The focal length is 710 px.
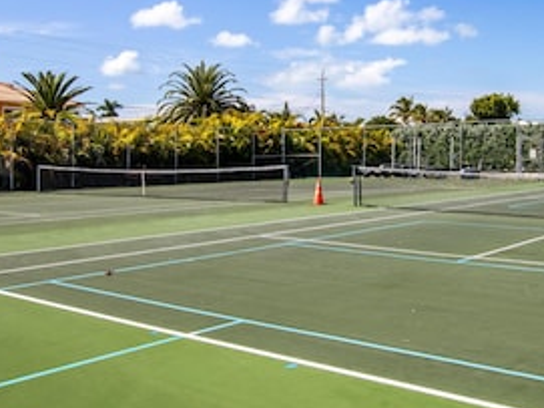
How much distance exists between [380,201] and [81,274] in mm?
15423

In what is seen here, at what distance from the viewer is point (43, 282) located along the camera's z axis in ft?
35.1

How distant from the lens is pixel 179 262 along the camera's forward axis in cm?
1236

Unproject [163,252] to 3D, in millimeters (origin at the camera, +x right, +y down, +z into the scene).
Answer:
(-1963, 853, 13495)

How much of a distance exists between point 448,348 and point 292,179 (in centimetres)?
3614

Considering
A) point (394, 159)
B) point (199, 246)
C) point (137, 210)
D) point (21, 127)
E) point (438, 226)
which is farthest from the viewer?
point (394, 159)

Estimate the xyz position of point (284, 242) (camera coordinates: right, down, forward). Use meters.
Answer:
(0.27, 0.76, 14.85)

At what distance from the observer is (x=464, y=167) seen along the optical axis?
43631mm

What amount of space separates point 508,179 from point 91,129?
74.9 feet

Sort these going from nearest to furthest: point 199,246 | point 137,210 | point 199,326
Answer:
1. point 199,326
2. point 199,246
3. point 137,210

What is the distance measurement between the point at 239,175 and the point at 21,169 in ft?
43.3

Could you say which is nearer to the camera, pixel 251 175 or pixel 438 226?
pixel 438 226

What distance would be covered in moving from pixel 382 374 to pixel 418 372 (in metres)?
0.33

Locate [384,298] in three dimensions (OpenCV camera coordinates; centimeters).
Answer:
(148, 122, 940)

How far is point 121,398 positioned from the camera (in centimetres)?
585

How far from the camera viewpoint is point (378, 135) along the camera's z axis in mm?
48091

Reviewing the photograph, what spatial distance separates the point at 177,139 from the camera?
3932cm

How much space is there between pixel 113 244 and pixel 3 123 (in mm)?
20453

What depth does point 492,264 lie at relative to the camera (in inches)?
466

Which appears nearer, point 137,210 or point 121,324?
point 121,324

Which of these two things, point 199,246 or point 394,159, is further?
point 394,159

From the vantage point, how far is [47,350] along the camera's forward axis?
284 inches

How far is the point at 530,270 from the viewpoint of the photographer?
37.0ft
